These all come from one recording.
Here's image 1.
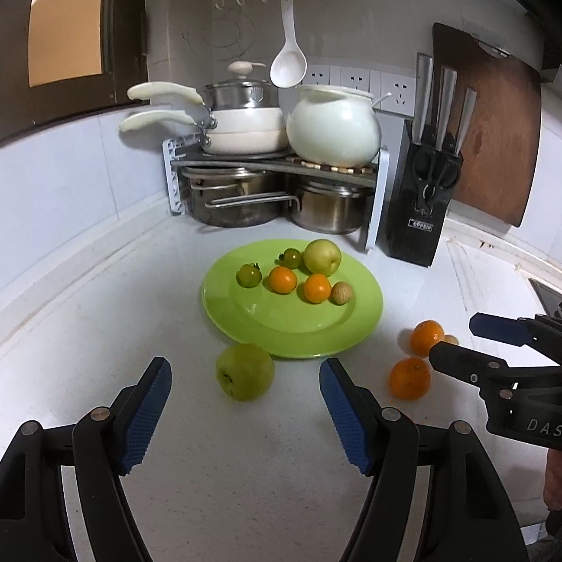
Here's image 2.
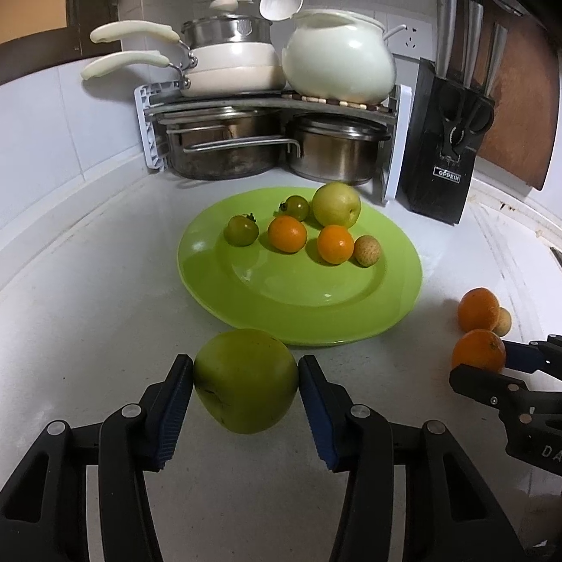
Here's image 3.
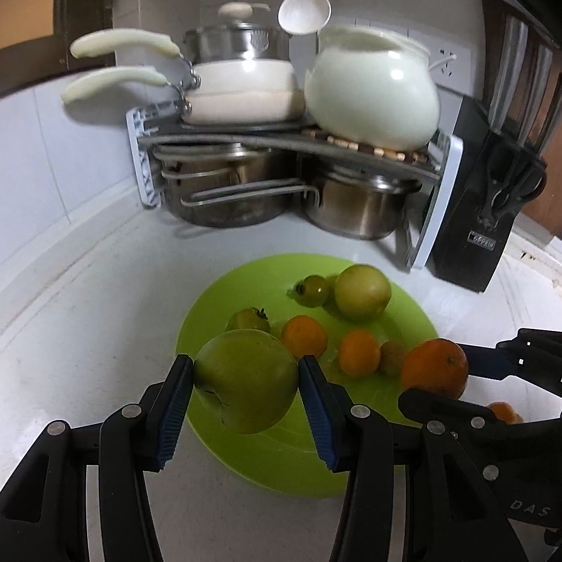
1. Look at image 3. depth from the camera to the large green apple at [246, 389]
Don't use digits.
Ten centimetres
